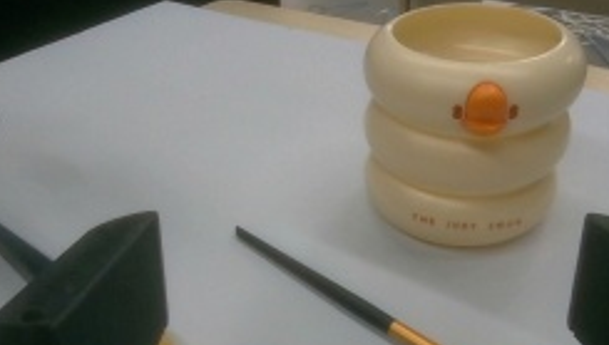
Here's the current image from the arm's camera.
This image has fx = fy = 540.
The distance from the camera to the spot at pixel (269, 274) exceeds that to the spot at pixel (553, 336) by 0.044 meters.
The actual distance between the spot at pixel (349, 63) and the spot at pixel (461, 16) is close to 0.197 meters.
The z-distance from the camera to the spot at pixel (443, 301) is 0.247 meters.
